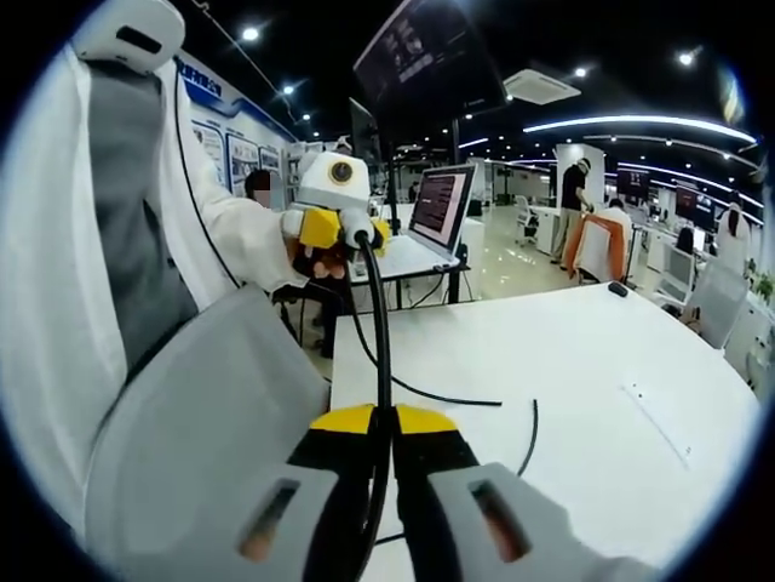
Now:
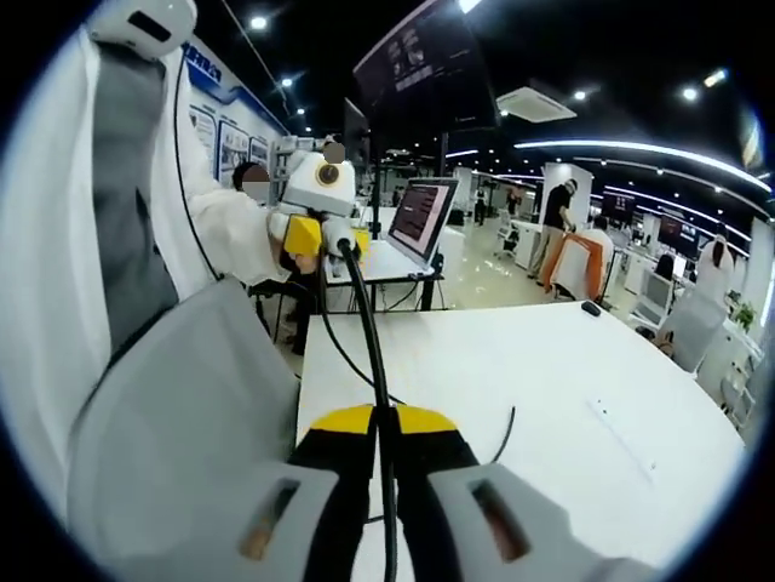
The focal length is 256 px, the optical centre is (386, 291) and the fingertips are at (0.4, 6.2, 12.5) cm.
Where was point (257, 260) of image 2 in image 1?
[274, 265]
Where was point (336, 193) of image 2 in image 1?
[350, 191]
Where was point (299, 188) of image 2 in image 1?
[313, 187]
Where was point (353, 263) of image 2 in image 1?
[370, 256]
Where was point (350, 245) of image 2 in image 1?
[368, 237]
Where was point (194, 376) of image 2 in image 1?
[218, 386]
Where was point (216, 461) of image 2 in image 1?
[244, 471]
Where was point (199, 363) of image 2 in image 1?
[223, 373]
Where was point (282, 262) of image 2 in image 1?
[298, 267]
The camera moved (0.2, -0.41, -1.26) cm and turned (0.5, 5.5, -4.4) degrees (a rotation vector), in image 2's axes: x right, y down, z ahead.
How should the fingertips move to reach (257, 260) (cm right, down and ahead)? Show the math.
In image 1: (274, 265)
Lens distortion: too large to triangulate
Estimated depth ~ 30.3 cm
Right of the camera ~ -17.0 cm
Down from the camera ~ -4.2 cm
Offset = (right, down, depth) - fingertips = (-17.0, -4.2, 30.3) - (0.4, 6.2, 12.5) = (-17.4, -10.4, 17.8) cm
Would closing now pinch that exact spot? no
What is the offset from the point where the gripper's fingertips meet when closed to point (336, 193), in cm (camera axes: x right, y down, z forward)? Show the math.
In image 1: (350, 191)
Lens distortion: small
Corrected for the turn = (350, 191) rotated by (-0.5, -5.5, 4.4) degrees = (333, 188)
Disparity in y = 188 - 193 = -5 px, too small to triangulate
Estimated depth ~ 24.9 cm
Right of the camera ~ -5.3 cm
Down from the camera ~ -10.3 cm
Offset = (right, down, depth) - fingertips = (-5.3, -10.3, 24.9) - (0.4, 6.2, 12.5) = (-5.7, -16.5, 12.4) cm
Would closing now pinch that exact spot? no
